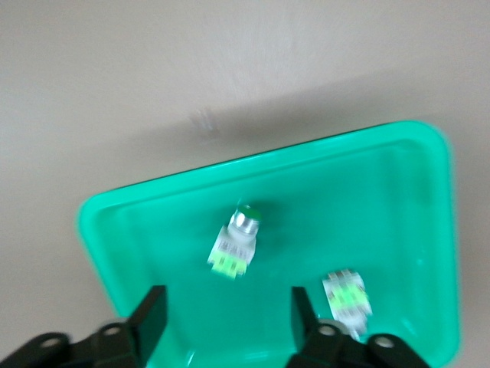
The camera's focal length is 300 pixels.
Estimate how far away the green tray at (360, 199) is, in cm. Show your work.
Real size ≈ 33.4 cm
Edge pixels: (97, 269), (455, 241)
Apparent size = √((455 − 97)² + (269 − 241)²) = 359 px
Distance = focal length × real size ÷ apparent size = 300 × 33.4 ÷ 359 = 27.9 cm
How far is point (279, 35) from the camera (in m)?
0.246
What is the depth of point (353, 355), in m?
0.104
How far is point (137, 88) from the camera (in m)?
0.267
